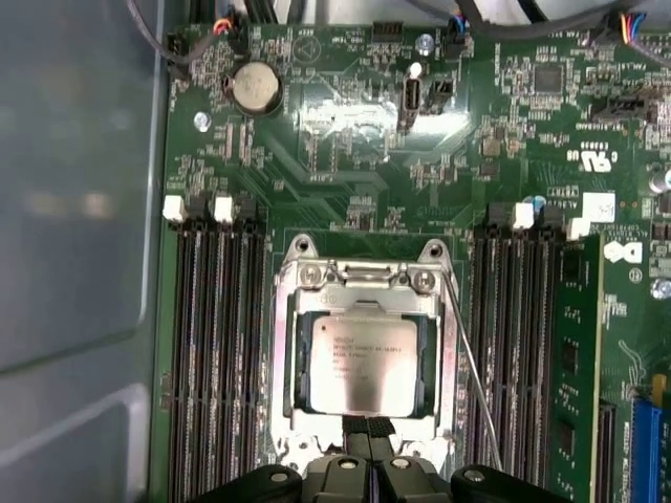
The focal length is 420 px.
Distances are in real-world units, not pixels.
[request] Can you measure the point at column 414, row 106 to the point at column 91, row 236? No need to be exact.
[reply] 13 cm
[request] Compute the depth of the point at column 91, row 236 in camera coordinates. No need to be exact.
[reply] 14 cm
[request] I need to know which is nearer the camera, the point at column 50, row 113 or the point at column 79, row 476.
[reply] the point at column 50, row 113
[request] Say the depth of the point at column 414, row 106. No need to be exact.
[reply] 16 cm
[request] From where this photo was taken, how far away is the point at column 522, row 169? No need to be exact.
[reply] 17 cm
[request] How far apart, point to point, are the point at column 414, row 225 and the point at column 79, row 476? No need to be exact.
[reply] 16 cm
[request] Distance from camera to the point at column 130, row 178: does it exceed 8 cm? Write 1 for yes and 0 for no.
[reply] 1
